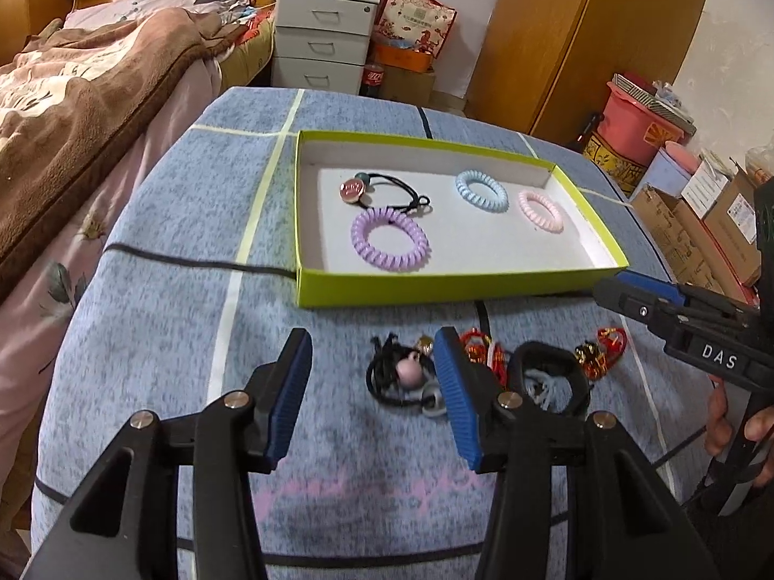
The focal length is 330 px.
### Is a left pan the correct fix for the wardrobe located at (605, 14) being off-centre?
no

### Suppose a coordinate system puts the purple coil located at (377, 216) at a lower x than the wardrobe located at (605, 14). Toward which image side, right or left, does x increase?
right

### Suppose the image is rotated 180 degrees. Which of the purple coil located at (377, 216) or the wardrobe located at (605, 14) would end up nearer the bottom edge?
the wardrobe

